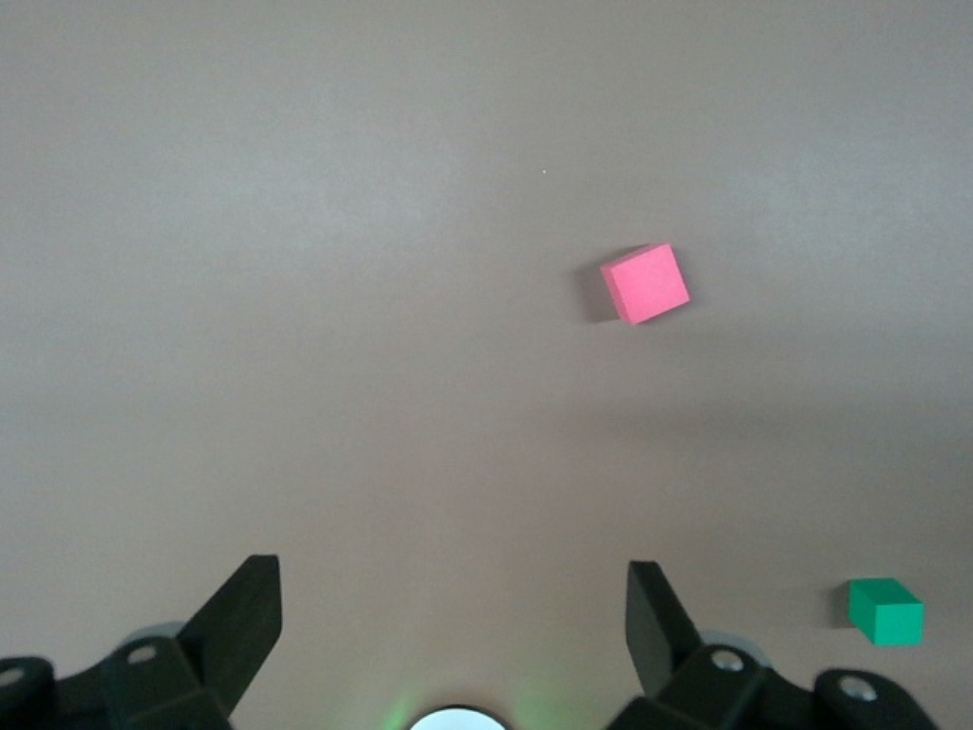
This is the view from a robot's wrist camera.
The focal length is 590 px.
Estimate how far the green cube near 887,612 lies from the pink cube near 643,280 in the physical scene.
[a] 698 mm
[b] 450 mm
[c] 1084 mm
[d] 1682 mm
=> [b] 450 mm
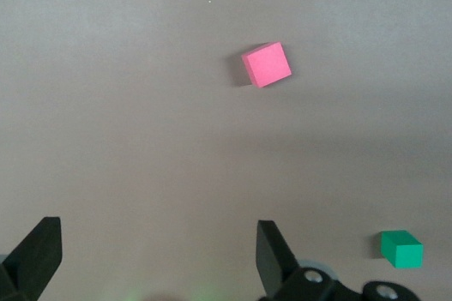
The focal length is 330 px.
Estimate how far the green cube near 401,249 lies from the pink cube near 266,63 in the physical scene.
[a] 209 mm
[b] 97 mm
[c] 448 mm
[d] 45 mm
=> [c] 448 mm
